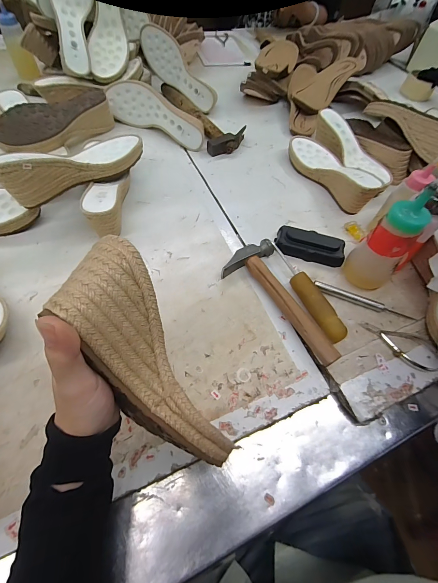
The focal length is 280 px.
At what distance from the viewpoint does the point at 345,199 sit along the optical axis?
0.496 meters

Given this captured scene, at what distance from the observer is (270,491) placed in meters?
0.286

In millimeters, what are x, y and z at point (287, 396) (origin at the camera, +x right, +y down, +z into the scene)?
(81, 125, 327)

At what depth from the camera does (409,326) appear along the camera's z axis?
391 millimetres

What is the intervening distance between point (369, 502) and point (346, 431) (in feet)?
0.700

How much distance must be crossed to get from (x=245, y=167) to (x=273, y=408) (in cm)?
45.9

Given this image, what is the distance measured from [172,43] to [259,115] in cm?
24.9

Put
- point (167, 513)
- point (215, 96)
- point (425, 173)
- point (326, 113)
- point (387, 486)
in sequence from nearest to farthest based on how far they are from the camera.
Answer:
point (167, 513) < point (425, 173) < point (326, 113) < point (215, 96) < point (387, 486)

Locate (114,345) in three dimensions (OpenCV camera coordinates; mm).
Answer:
(-70, 37, 186)

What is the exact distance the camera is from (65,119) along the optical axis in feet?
1.594

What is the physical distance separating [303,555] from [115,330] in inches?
14.82

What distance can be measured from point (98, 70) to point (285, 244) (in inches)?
21.07

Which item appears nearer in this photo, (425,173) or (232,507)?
(232,507)

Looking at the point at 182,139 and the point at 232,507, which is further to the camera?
the point at 182,139

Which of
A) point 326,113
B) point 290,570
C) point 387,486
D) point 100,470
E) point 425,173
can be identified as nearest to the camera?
point 100,470

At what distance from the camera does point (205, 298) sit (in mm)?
386

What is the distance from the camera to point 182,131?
56.5 centimetres

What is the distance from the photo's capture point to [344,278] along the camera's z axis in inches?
16.53

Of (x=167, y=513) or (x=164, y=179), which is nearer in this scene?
(x=167, y=513)

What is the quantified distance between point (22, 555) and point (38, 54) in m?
0.855

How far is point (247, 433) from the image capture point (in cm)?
30.2

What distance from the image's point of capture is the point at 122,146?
0.454 m

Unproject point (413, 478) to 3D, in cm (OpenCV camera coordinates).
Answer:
(70.4, 67.6, 100.0)
